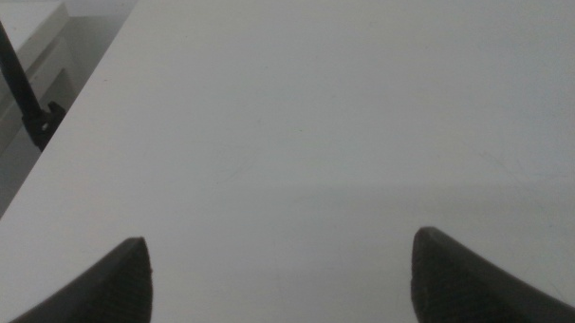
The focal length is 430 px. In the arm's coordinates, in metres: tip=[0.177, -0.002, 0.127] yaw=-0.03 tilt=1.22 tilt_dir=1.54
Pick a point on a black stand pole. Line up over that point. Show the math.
Black stand pole: at (10, 73)
Where the gripper would land: below the image
Gap right in the image ~ -0.246 m
Gap up in the image ~ 0.289 m
Image right, in the arm's axes = (cos(yaw), sin(yaw)) = (cos(-0.03), sin(-0.03)) = (1.000, -0.030)
Image up, in the arm's axes = (-sin(yaw), cos(yaw)) = (0.030, 1.000)
Move = gap right * image right + gap up * image up = -0.246 * (1.000, -0.030) + 0.289 * (0.030, 1.000) = (-0.237, 0.296) m
Target = tip + move = (0.177, -0.002) + (-0.237, 0.296) = (-0.060, 0.294) m
Length of the move = sqrt((-0.237)**2 + 0.296**2) = 0.379 m
Lined up to begin with (within 0.02 m)? 0.379 >= 0.02, so no
